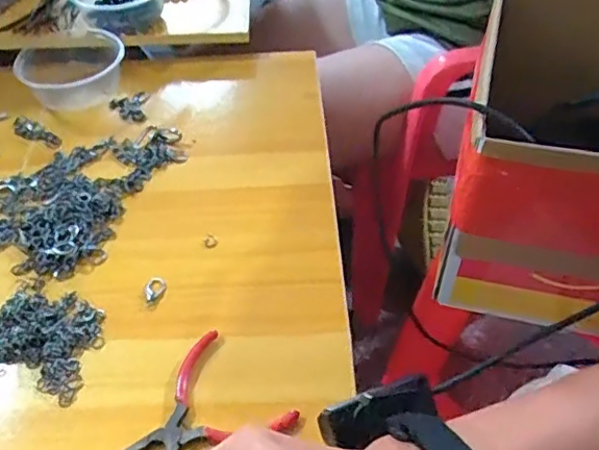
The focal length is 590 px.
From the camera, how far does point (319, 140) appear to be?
0.593m

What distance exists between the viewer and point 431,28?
0.796m

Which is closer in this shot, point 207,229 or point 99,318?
point 99,318

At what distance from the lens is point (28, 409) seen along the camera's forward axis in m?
0.396

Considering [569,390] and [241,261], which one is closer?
[569,390]

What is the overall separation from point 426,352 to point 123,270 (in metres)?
0.378

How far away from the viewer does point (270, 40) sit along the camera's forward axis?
1.132 m

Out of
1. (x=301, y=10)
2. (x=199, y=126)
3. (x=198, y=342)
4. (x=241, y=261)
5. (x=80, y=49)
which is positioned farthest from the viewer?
(x=301, y=10)

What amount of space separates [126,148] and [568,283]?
412mm

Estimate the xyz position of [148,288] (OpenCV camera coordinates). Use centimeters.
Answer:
(-12.0, 5.0, 46.3)

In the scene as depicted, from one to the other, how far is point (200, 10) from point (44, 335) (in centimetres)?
46.6

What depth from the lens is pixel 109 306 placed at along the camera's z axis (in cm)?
45.3

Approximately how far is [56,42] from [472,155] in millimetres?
501

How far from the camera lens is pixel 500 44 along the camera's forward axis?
2.103ft

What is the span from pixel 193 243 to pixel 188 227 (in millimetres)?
20

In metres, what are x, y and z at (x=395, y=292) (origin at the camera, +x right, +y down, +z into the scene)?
(0.175, 0.123, 1.094)

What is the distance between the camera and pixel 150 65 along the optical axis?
69.0 centimetres

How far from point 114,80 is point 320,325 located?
0.392 m

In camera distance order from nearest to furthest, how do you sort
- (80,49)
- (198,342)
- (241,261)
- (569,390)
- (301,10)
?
(569,390) < (198,342) < (241,261) < (80,49) < (301,10)

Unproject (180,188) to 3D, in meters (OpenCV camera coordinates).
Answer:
(-0.110, -0.034, 0.543)

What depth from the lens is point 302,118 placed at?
605 mm

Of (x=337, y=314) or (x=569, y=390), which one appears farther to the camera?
(x=337, y=314)

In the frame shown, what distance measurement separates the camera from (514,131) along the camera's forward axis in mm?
384
